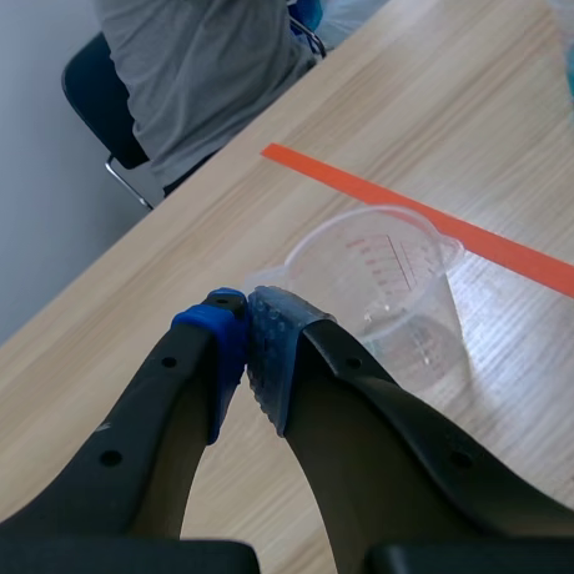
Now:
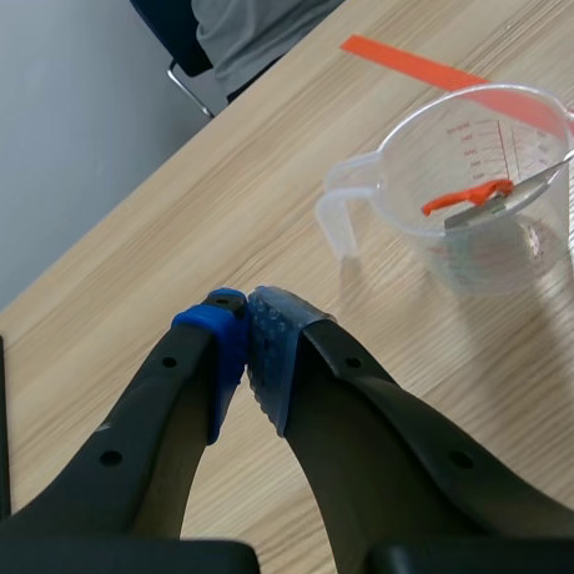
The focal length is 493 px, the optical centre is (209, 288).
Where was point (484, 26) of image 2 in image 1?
[382, 140]
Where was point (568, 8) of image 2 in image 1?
[447, 129]
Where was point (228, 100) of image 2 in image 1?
[165, 192]
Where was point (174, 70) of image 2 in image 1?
[111, 163]
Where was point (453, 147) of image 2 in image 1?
[355, 259]
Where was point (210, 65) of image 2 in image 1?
[146, 158]
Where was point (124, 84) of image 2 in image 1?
[63, 176]
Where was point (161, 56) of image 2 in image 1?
[98, 151]
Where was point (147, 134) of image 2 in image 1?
[87, 222]
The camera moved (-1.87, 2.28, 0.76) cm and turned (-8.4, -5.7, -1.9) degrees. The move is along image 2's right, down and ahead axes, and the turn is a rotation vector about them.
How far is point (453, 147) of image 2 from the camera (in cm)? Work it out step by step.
Same point in image 1: (355, 259)
Lens distortion: small
Corrected for the turn = (355, 259) rotated by (8.4, 5.7, 1.9) degrees = (416, 189)
Parallax in y = 189 − 147 = 42 px
Pixels from centre = 189 − 288 = -99 px
Depth = (focal length × move down − pixels from centre × move ahead) ÷ parallax = (493 × 2.28 − (-99) × 0.76) ÷ 42 = (1124.04 − (-75.24)) ÷ 42 = 1199.28 ÷ 42 = 28.6 cm
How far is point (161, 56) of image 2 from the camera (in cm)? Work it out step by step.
Same point in image 1: (98, 151)
Lens distortion: small
Corrected for the turn = (98, 151) rotated by (8.4, 5.7, 1.9) degrees = (150, 69)
Parallax in y = 69 − 56 = 13 px
Pixels from centre = 69 − 288 = -219 px
Depth = (focal length × move down − pixels from centre × move ahead) ÷ parallax = (493 × 2.28 − (-219) × 0.76) ÷ 13 = (1124.04 − (-166.44)) ÷ 13 = 1290.48 ÷ 13 = 99.3 cm
